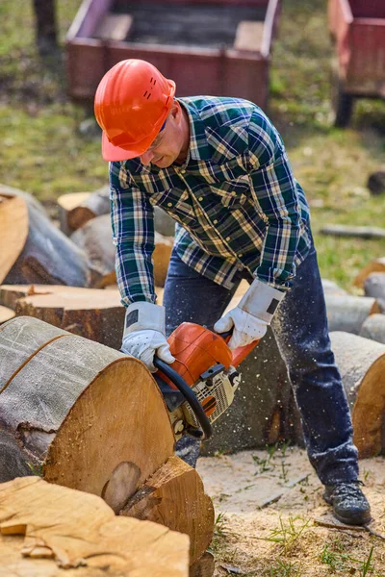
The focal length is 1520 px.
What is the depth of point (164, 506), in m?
4.85
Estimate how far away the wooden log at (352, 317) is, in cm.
868.0
